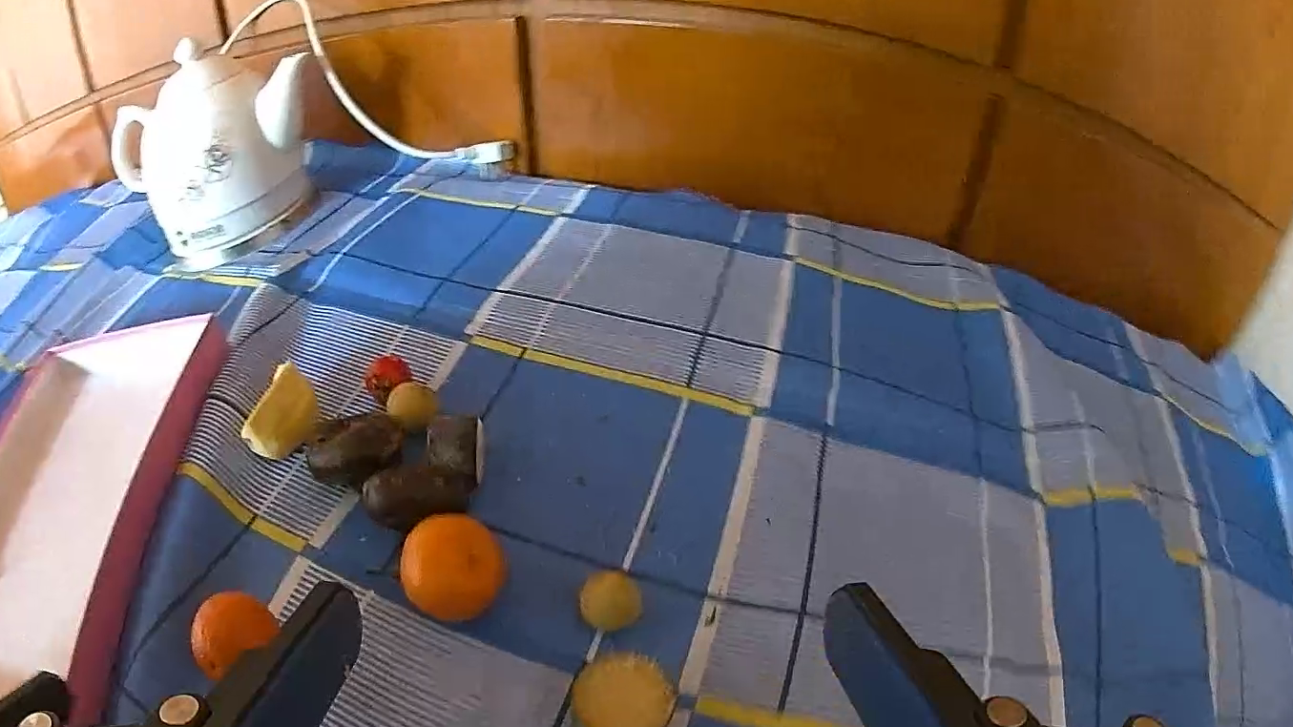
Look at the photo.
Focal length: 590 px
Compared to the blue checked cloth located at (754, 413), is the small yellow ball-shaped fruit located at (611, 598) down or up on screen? Down.
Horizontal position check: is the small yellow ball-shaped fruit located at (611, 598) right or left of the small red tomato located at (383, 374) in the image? Right.
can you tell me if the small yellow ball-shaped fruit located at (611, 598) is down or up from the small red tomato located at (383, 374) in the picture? Down.
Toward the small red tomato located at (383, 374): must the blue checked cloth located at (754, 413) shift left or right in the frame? Left.
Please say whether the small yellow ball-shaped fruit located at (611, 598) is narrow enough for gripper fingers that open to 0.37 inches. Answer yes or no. No.
